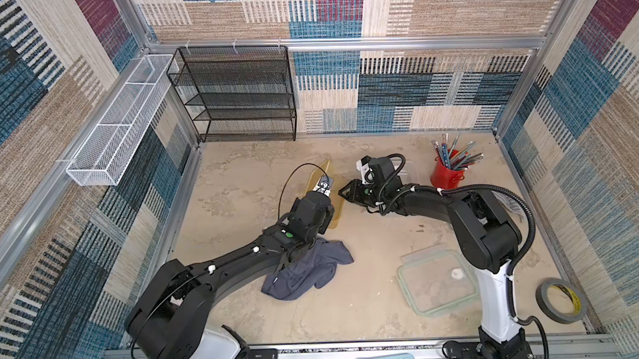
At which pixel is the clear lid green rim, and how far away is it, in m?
(432, 280), 0.879 m
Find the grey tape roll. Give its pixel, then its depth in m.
(543, 287), 0.837 m
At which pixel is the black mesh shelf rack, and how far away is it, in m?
(231, 93), 1.117 m
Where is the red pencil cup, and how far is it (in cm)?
(444, 177), 103.6 cm
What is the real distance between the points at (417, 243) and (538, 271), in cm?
34.4
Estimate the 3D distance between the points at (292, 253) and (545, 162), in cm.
86.7
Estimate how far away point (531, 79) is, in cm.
105.3
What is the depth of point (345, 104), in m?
1.168
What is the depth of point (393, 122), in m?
1.243
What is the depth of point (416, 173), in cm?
103.7
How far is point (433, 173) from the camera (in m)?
1.081
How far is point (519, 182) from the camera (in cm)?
114.3
